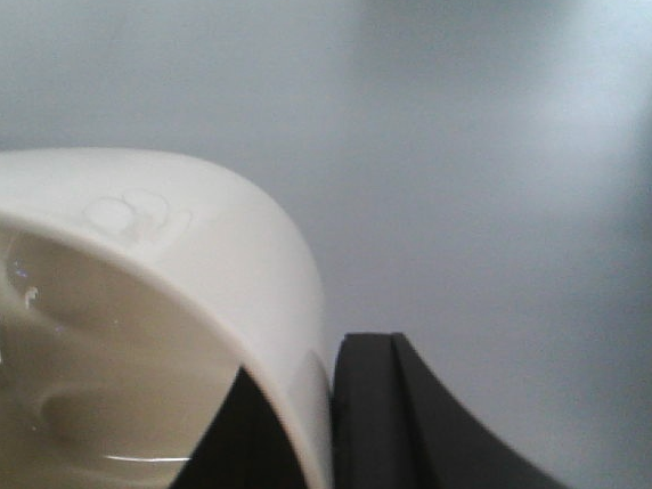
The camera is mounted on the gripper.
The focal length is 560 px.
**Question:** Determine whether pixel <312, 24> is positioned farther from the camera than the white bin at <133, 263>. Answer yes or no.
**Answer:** Yes

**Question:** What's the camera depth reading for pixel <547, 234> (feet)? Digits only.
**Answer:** 4.1

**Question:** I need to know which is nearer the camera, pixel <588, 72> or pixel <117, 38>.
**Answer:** pixel <588, 72>

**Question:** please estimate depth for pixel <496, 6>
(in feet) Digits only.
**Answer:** 5.7

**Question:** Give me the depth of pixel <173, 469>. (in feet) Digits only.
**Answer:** 0.5

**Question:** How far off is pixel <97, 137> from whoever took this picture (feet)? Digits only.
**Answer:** 5.3

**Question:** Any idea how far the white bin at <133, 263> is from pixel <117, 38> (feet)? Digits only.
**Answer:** 6.6

